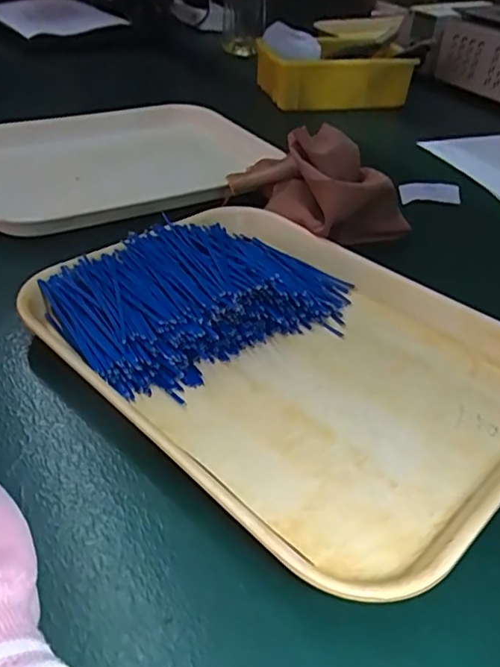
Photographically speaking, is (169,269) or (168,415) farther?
(169,269)

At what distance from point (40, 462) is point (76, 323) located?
0.096 metres

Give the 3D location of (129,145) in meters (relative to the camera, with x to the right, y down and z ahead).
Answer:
(-0.125, -0.194, 0.592)

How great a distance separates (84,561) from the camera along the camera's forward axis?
249 mm

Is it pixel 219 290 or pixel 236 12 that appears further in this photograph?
pixel 236 12

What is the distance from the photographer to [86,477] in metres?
0.282

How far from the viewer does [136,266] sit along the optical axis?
0.373 m

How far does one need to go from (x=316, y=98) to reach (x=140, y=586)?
666 millimetres

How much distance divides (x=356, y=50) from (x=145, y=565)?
724 mm

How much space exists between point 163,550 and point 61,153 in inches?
19.06

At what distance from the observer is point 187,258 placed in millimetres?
362

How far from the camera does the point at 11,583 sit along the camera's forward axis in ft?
0.602

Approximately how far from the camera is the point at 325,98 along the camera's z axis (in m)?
0.752

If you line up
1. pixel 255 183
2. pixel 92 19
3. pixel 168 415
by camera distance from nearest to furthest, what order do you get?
pixel 168 415 < pixel 255 183 < pixel 92 19

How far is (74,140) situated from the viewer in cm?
60.6

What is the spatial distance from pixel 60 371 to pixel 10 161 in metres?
0.342

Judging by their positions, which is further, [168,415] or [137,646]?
[168,415]

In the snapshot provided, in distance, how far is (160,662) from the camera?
218 millimetres

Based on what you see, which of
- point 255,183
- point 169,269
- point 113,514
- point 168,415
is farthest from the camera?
point 255,183

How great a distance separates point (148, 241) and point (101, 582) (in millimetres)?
221

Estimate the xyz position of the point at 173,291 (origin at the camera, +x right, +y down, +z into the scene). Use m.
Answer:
(-0.046, -0.026, 0.347)

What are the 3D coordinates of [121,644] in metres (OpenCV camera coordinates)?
(-0.050, 0.120, 0.220)

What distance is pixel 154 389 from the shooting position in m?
0.326
